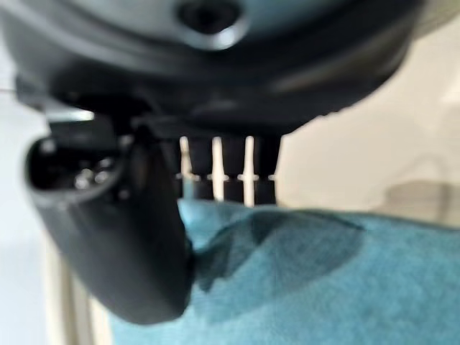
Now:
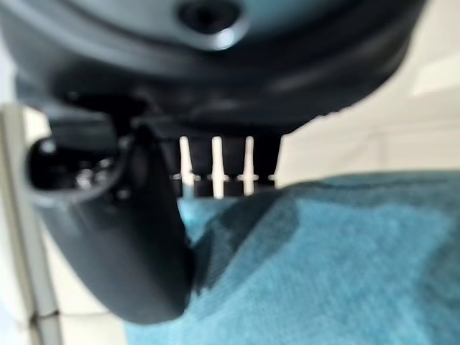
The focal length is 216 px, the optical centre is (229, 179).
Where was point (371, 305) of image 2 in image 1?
out of view
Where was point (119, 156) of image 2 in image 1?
on the gripper
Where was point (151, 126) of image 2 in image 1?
on the gripper
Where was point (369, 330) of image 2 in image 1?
out of view
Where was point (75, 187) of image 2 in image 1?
on the gripper
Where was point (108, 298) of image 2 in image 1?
on the gripper
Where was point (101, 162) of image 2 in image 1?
on the gripper
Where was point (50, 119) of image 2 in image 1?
on the gripper
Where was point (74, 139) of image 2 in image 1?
on the gripper
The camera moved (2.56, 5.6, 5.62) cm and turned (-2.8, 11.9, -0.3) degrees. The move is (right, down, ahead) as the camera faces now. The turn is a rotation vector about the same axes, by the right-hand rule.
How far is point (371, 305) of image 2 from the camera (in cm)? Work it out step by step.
Same point in image 1: out of view, so can't triangulate
Depth by eye ≈ 6.8 cm
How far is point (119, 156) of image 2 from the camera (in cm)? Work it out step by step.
Same point in image 1: it moves with the camera, so can't triangulate
Depth by eye ≈ 6.4 cm
